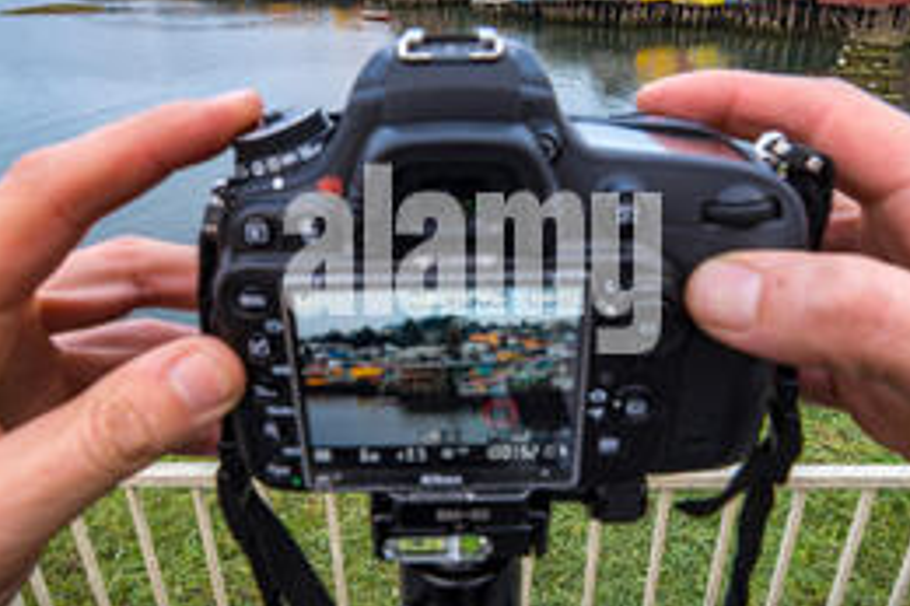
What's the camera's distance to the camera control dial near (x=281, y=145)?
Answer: 20.8 centimetres.
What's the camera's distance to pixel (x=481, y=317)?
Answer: 20.3 centimetres.
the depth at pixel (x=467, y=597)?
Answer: 21.4 centimetres.
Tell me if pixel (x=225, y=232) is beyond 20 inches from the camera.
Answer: No.
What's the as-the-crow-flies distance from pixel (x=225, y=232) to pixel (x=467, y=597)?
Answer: 10.5 centimetres.
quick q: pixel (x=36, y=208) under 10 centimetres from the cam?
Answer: No.
